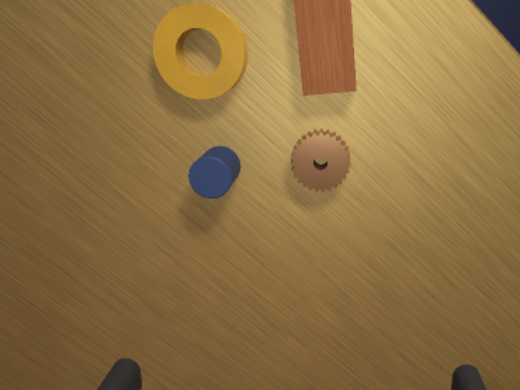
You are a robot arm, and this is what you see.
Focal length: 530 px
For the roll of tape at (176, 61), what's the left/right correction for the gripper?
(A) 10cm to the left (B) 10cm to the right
A
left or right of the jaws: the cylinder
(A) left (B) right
A
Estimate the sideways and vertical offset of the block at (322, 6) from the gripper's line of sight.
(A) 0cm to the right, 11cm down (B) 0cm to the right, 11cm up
B
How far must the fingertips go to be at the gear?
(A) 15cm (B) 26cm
B
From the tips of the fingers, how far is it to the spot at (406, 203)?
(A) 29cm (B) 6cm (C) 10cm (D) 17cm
A
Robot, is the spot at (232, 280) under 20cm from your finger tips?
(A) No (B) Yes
A
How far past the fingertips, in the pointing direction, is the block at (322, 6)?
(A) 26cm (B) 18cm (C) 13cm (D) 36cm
A
